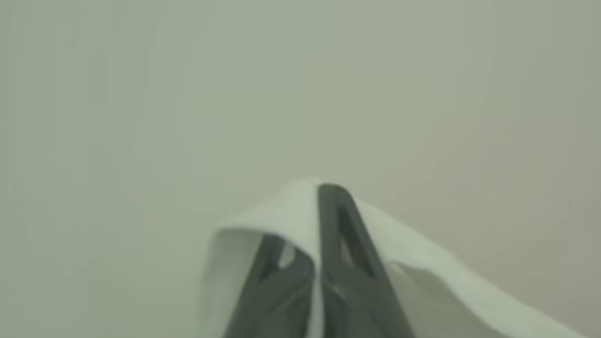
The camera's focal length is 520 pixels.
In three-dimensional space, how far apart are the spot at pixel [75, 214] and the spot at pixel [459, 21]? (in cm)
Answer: 23.4 cm.
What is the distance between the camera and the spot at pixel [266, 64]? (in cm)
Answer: 28.0 cm.
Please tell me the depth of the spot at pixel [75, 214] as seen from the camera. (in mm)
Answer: 222 mm.
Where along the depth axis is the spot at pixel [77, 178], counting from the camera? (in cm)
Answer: 22.2 cm.
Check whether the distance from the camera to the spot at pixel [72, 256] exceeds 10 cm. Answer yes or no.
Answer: Yes.
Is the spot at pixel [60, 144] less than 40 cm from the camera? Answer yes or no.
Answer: Yes.
